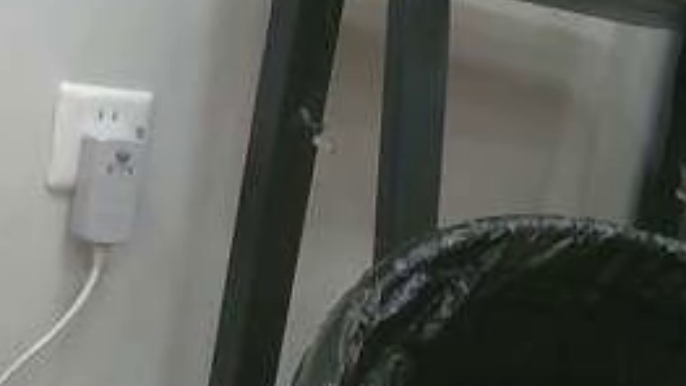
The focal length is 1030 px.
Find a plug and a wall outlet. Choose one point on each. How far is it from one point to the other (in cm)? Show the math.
Plug: at (110, 163), depth ≈ 80.3 cm
Wall outlet: at (87, 110), depth ≈ 81.3 cm
Difference in the image plane ≈ 4.6 cm
Depth difference = 81.3 − 80.3 = 1.0 cm
Straight-line distance = √(difference in the image plane² + depth difference²) = √(4.6² + 1.0²) = 4.7 cm
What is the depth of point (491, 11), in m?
1.043
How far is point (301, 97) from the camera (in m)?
0.774
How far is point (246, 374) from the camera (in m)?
0.821
